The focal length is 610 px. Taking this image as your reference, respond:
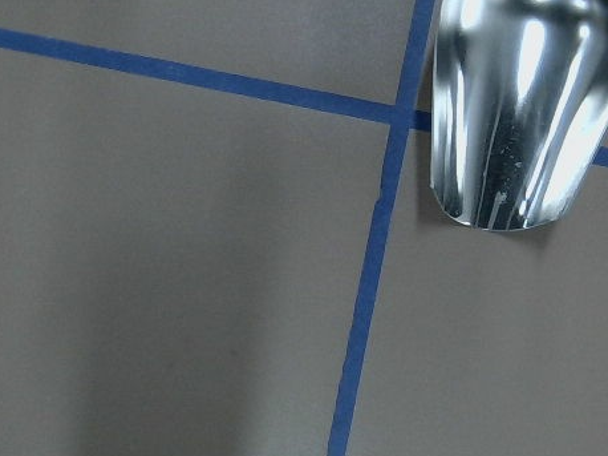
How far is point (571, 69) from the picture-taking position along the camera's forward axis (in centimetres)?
28.7

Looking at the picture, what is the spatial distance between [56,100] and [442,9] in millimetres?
202

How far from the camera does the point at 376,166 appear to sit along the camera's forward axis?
12.72 inches

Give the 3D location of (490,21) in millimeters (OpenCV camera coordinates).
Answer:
(89, -98, 293)

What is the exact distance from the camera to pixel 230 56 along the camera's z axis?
327mm

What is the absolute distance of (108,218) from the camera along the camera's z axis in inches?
12.83

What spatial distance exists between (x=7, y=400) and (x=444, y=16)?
0.295 m

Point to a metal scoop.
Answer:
[531, 79]

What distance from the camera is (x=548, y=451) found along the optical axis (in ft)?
1.038

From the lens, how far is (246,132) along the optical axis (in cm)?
32.6

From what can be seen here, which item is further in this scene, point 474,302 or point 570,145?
point 474,302

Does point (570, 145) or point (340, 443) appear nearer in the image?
point (570, 145)

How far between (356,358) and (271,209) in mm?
90

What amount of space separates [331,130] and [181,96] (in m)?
0.080

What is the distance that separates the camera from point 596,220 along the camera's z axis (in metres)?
0.319

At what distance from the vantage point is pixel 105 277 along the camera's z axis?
0.325 meters

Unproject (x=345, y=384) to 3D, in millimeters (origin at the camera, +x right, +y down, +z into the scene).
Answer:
(22, 83, 320)
